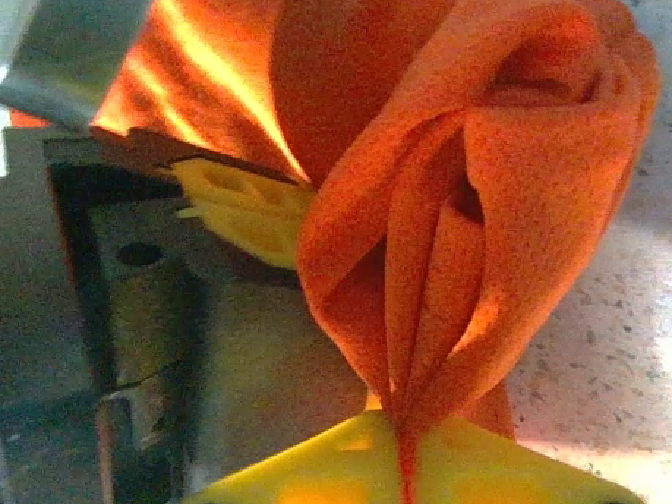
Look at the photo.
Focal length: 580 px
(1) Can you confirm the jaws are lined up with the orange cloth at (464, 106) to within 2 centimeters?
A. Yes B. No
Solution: B
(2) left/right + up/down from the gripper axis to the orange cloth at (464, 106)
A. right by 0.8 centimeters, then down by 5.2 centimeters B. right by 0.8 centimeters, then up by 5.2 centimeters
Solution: B
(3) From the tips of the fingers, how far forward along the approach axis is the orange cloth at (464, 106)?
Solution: 1.2 centimeters
